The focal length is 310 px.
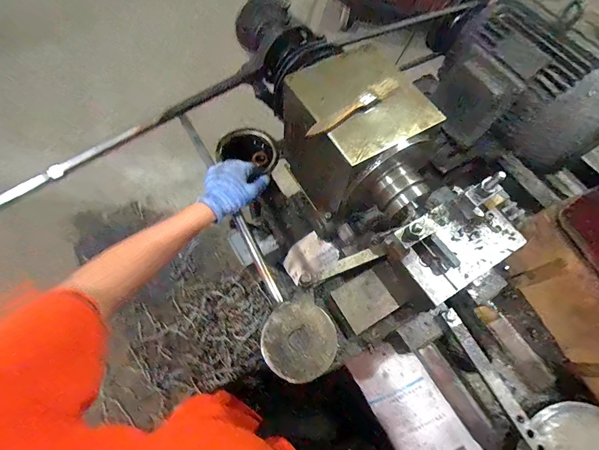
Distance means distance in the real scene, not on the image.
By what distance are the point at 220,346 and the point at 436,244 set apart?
1006 millimetres

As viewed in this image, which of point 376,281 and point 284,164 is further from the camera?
point 284,164

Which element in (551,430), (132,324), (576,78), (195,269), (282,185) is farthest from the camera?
(195,269)

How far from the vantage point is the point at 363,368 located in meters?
0.554

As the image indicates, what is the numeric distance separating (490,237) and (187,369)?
3.694ft

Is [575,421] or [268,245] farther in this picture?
[268,245]

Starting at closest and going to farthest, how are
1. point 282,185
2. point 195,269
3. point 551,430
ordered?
point 551,430 < point 282,185 < point 195,269

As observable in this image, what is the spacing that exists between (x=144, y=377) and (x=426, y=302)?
3.657ft

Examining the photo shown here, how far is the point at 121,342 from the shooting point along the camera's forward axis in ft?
3.913

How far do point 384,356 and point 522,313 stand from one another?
12.06 inches

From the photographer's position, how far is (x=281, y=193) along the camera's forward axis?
2.267 feet

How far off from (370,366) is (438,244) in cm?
26.5

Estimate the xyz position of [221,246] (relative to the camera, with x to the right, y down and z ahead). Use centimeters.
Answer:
(-33.4, 9.3, 134.5)

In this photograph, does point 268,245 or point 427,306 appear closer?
point 427,306

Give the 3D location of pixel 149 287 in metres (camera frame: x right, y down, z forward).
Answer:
(-0.622, 0.257, 1.296)

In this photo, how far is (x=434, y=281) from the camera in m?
0.427

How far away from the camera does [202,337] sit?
1219mm

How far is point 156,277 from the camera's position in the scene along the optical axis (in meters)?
1.298

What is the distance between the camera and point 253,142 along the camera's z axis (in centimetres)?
68.6

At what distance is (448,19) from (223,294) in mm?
1151

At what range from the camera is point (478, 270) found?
43.9 centimetres

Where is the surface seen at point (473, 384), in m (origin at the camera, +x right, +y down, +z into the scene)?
(0.261, 0.239, 0.471)

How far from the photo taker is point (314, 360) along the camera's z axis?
406 millimetres
